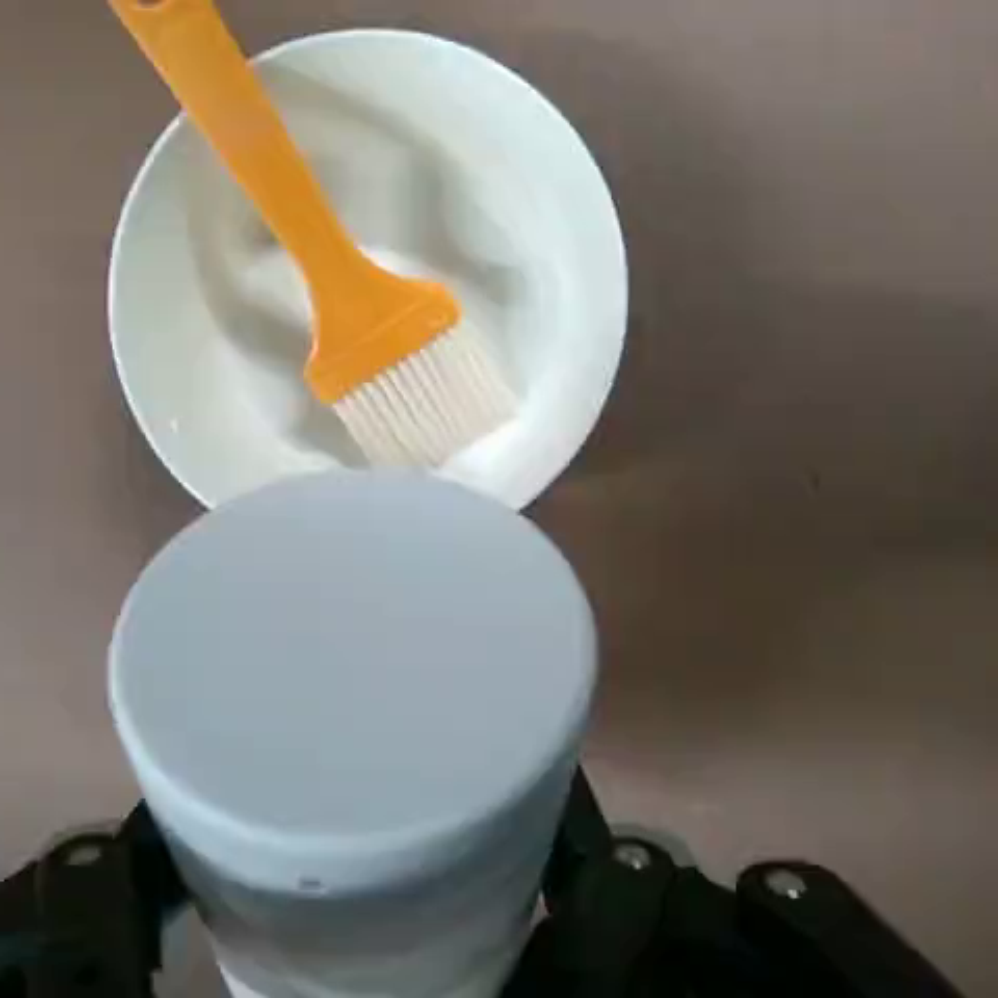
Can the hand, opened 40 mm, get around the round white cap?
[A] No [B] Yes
A
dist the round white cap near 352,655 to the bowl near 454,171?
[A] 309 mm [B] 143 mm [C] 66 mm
B
